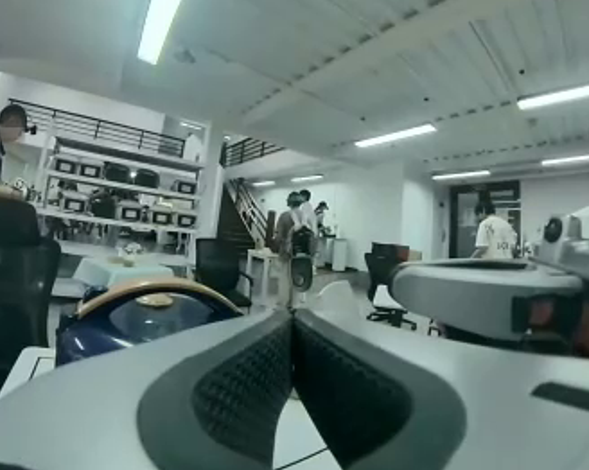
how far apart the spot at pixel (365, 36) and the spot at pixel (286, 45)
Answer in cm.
76.2 centimetres
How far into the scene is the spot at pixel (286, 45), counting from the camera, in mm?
2185 millimetres
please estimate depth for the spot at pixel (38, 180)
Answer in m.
2.245 metres
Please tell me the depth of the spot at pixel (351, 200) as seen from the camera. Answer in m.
5.469 metres
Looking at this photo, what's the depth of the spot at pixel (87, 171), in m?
2.549 metres
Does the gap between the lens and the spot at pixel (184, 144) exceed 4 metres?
yep
